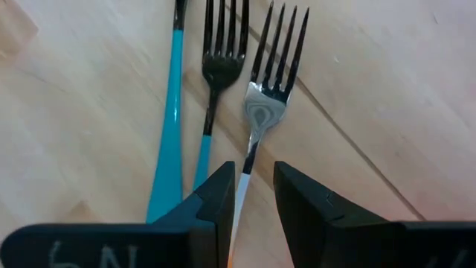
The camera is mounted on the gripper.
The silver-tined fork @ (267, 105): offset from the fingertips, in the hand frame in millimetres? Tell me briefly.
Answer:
Should be 5 millimetres to the right, 25 millimetres up and 28 millimetres forward.
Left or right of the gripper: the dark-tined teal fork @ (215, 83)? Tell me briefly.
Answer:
Left, that's it.
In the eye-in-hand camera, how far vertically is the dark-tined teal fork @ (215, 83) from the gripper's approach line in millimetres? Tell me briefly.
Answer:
35 millimetres up in the wrist view.
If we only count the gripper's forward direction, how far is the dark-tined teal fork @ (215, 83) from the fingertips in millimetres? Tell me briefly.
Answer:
Around 35 millimetres to go.
